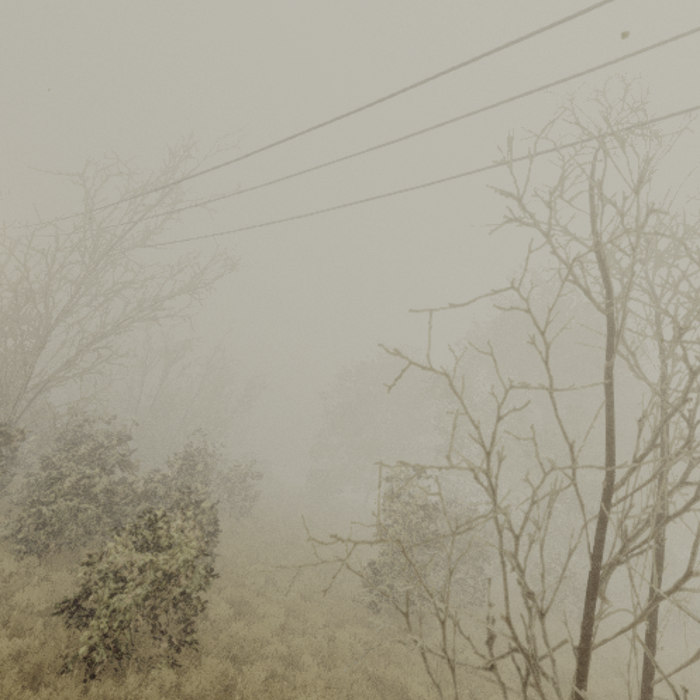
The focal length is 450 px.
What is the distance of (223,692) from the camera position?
830cm

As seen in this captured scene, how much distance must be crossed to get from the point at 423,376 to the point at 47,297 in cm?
2953

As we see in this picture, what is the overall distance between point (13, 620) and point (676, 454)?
1023cm

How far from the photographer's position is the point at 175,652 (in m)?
8.32

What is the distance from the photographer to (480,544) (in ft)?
57.8

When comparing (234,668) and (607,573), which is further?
(234,668)

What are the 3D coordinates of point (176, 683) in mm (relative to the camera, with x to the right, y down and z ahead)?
(-2854, 5472, 7905)

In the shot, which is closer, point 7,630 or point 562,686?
point 7,630

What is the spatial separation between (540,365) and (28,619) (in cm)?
2470

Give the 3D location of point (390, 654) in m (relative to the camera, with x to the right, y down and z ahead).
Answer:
(0.91, 6.69, 10.57)

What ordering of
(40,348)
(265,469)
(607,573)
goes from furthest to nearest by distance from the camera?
(265,469) > (40,348) > (607,573)

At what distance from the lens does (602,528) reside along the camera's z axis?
4.82 metres

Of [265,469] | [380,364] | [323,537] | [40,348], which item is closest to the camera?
[40,348]

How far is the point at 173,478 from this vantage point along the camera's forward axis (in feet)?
53.9

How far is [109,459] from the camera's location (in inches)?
578

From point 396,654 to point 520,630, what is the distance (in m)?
7.54

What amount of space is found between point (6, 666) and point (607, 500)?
27.0ft

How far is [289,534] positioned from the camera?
71.0ft

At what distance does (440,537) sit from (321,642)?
7.62 m

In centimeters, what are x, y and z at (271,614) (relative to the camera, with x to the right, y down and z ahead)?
(-191, 639, 1152)

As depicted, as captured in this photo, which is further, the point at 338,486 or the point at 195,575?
the point at 338,486

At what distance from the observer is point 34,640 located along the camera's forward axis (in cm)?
787

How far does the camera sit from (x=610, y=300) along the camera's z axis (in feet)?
18.0
